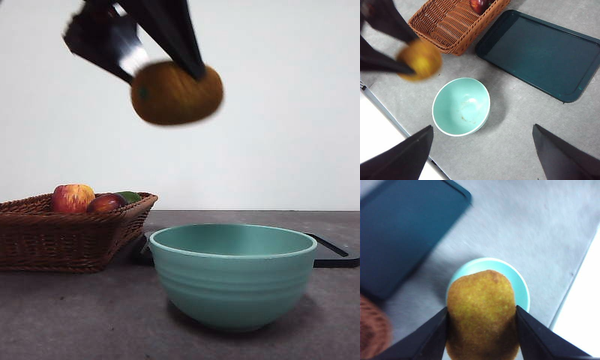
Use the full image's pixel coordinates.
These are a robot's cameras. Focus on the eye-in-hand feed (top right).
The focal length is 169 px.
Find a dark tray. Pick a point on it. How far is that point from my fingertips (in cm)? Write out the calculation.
Where the fingertips would meet: pixel (484, 130), depth ≈ 12.3 cm
Dark tray: pixel (540, 52), depth ≈ 39.2 cm
Ahead = object depth − fingertip depth = 39.2 − 12.3 = 26.9 cm
Right of the fingertips ≈ 13.1 cm
Down from the fingertips ≈ -11.5 cm
Straight-line distance = √(ahead² + right² + down²) = √(26.9² + 13.1² + (-11.5)²) = 32.1 cm
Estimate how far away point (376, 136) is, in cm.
41.1
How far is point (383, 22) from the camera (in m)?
0.189
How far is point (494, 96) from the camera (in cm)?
38.1
